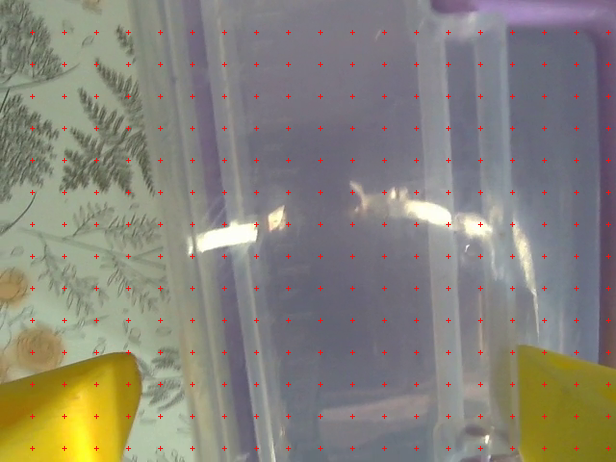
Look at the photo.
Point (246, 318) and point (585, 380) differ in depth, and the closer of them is point (585, 380).
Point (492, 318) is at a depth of 20.6 cm.
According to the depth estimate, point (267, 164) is 19.7 cm from the camera.
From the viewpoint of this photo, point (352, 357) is 20.3 cm away.
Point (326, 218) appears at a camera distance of 19.8 cm.
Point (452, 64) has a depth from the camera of 19.2 cm.
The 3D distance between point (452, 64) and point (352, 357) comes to 16.3 cm.
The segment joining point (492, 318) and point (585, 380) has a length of 14.5 cm.
